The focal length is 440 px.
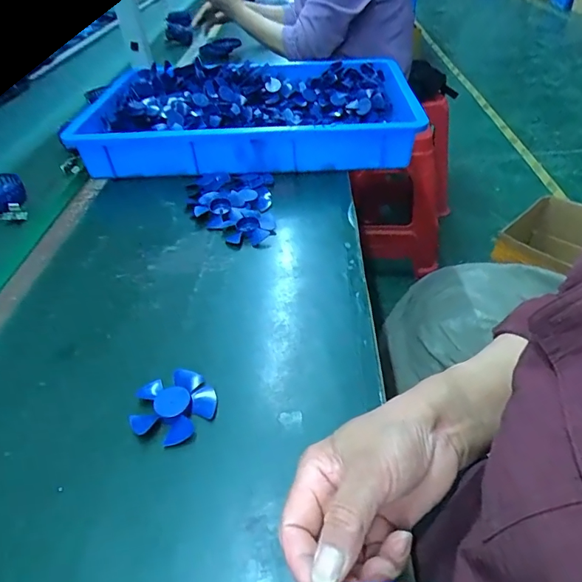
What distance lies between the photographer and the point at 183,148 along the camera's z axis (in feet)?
2.237

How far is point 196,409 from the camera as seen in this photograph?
0.385 m

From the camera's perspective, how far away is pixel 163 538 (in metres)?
0.312

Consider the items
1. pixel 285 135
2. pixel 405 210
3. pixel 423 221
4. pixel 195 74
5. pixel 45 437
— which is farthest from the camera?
pixel 405 210

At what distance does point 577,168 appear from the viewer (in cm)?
187.2

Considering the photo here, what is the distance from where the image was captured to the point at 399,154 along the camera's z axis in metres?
0.676

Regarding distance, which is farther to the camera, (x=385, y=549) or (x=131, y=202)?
(x=131, y=202)

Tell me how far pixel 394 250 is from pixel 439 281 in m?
0.516

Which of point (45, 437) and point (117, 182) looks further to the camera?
point (117, 182)

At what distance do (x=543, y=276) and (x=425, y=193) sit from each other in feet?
1.737

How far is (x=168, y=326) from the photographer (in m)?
0.476

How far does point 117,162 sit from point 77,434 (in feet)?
1.568

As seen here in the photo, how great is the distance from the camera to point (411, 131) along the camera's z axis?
0.648 metres

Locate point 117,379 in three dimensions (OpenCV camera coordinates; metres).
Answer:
(-0.168, 0.085, 0.425)

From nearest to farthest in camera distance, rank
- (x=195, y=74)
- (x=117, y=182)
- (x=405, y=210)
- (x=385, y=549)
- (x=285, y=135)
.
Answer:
(x=385, y=549)
(x=285, y=135)
(x=117, y=182)
(x=195, y=74)
(x=405, y=210)

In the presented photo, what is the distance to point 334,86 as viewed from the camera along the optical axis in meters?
0.858

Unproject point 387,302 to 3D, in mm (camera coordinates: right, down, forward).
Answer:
(328, 39, 1493)

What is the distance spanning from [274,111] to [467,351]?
602 millimetres

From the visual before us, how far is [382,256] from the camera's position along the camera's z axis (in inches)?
59.50

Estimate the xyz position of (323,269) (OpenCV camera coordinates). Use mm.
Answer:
(40, -26, 530)

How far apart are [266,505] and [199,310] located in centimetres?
23.3

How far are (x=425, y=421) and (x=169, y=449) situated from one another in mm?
211

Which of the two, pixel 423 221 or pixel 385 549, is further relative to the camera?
pixel 423 221
